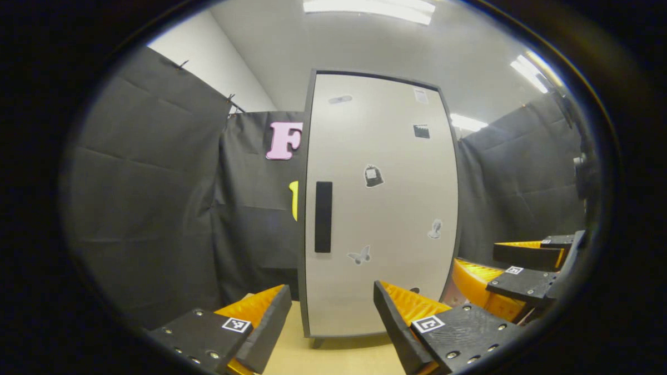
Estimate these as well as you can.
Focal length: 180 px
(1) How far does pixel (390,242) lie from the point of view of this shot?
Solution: 36.7cm
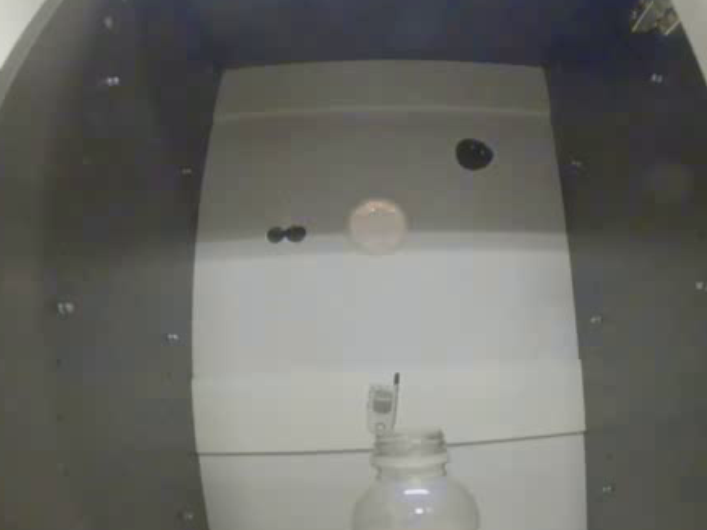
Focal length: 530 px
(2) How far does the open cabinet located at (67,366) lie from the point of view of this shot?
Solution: 26.0cm
